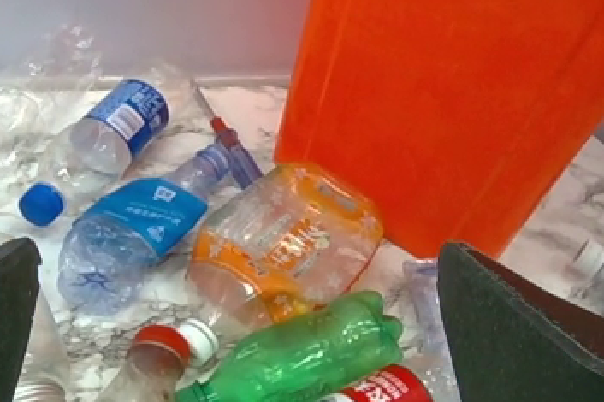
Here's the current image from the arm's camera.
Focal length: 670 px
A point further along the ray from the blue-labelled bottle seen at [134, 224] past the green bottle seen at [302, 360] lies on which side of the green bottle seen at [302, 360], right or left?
Right.

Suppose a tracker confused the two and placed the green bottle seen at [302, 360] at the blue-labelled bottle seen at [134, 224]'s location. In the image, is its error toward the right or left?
Left.

